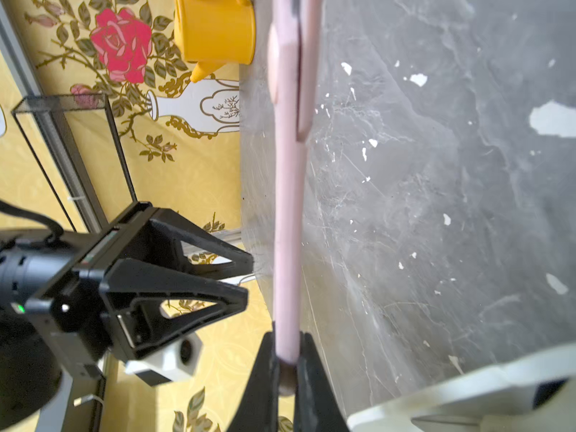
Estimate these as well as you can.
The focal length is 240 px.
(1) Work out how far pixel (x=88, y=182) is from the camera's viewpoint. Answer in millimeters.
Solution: 580 millimeters
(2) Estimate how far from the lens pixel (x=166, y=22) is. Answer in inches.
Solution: 19.5 inches
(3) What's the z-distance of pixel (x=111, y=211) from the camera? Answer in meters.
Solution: 0.660 meters
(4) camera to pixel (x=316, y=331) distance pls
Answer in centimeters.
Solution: 37.4 centimeters
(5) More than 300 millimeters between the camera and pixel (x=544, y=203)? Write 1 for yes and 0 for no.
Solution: 0
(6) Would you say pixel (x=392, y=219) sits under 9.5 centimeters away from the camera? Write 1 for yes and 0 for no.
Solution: 0
